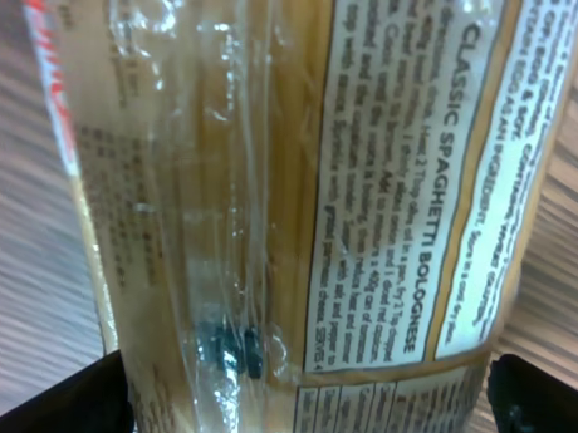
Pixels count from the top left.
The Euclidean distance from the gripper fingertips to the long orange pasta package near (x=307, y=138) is 2.4 in.
